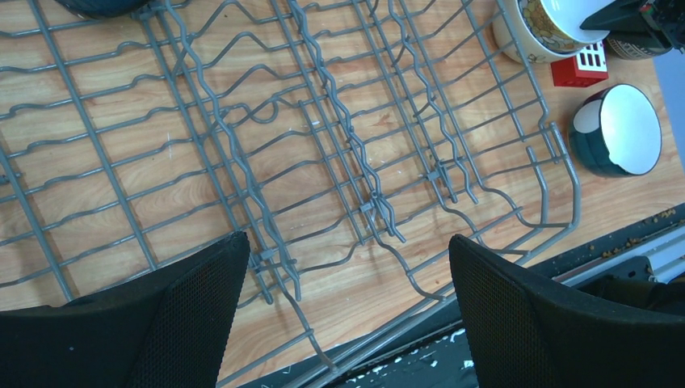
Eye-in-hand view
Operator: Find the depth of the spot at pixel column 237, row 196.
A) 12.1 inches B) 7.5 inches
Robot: A
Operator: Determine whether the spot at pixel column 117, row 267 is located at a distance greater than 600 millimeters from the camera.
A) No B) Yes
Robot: A
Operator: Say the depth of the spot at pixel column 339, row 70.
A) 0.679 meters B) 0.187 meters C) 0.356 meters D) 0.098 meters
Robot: C
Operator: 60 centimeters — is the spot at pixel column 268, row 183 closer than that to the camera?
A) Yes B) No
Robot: A
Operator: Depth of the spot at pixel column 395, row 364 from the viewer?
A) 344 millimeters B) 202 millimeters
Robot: A
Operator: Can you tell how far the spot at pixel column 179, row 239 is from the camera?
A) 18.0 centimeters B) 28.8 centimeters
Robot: B
